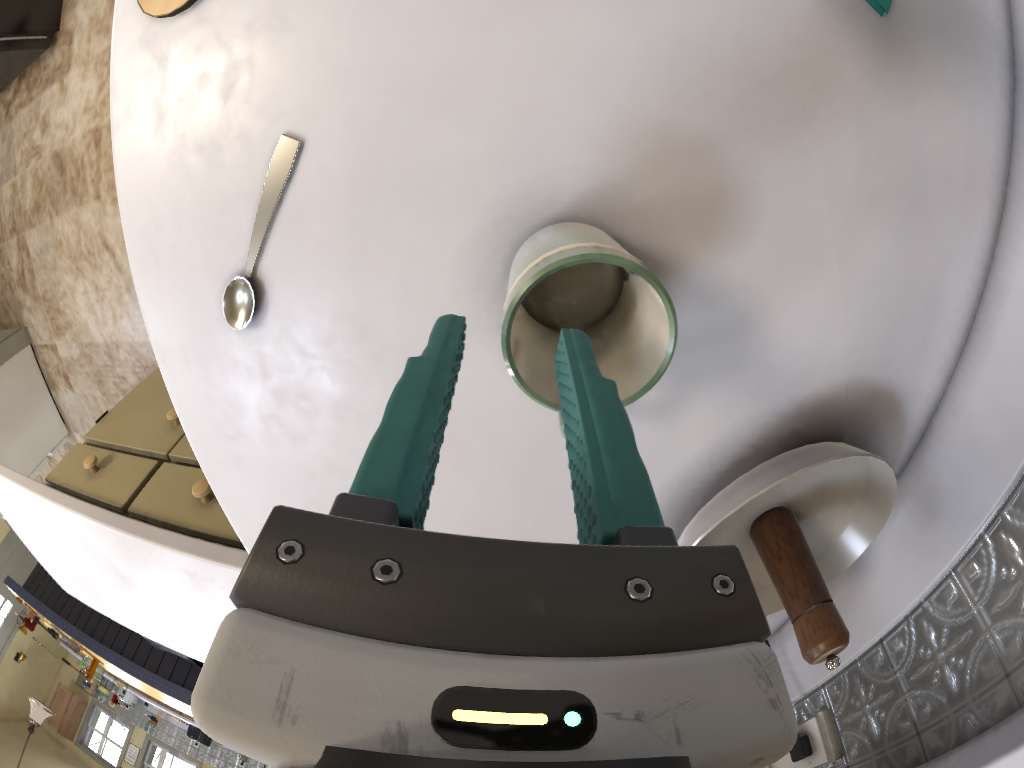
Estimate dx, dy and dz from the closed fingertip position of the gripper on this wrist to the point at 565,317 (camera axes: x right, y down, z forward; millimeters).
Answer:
(35, -26, 103)

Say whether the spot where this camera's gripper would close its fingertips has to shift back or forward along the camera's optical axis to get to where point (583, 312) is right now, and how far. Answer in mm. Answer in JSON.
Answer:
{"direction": "forward", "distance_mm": 101}

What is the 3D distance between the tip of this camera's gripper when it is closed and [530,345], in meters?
0.068

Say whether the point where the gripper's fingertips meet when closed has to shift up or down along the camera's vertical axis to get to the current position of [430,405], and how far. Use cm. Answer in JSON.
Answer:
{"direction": "down", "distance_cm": 2.3}

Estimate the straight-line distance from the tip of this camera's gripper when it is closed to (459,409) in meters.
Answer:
0.158

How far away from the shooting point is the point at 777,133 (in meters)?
0.203

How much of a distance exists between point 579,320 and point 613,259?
0.108 meters

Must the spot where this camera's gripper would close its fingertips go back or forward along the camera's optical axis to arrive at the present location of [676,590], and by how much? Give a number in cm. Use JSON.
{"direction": "back", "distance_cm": 11.1}

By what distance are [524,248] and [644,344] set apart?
85 millimetres

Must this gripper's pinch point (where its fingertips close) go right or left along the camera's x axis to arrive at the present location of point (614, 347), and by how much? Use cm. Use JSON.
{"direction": "right", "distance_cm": 5.9}

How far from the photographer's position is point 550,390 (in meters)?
0.209

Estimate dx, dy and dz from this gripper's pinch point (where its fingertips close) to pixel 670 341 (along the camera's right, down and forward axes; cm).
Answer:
(7.2, -0.2, 1.5)

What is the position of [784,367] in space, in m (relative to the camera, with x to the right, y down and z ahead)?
(0.219, -0.013, 0.292)

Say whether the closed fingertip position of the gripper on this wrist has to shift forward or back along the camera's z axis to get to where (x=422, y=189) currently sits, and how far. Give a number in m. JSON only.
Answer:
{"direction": "forward", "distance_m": 0.066}

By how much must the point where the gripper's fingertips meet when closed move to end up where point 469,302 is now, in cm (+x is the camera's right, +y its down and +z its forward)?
(-2.7, -3.6, 10.5)

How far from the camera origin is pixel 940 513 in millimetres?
284

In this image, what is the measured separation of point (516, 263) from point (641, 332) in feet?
0.253

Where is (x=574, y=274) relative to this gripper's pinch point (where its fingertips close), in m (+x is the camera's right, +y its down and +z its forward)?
(0.039, -0.051, 0.088)

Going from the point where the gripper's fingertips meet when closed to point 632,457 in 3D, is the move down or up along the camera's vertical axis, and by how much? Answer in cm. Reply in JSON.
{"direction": "down", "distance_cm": 3.5}

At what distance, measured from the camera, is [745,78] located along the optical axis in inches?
7.35
